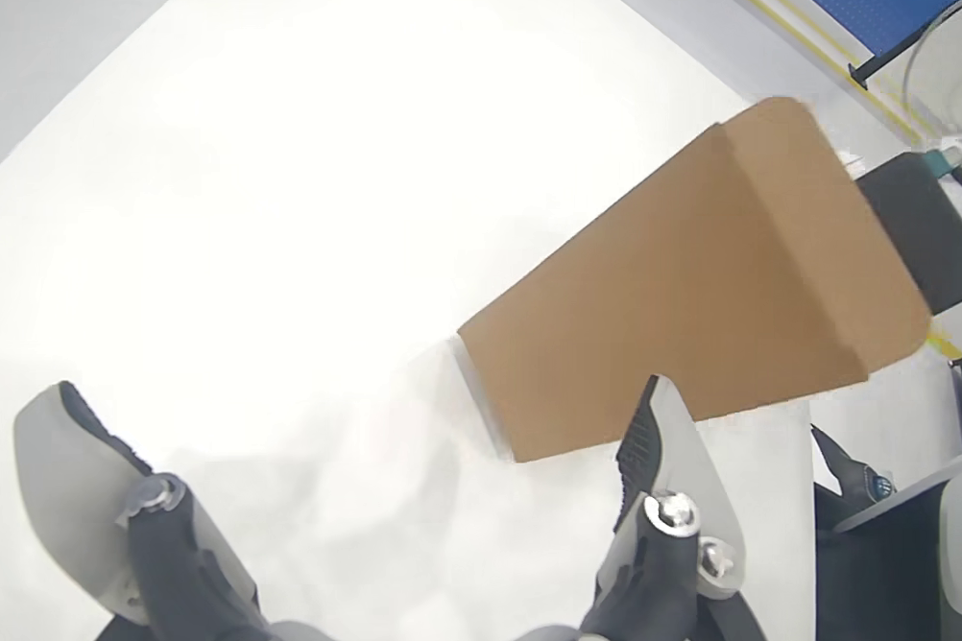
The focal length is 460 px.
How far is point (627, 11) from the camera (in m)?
0.496
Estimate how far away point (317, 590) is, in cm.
21.1
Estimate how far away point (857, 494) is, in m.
0.732
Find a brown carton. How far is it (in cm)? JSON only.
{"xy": [746, 274], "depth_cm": 13.1}
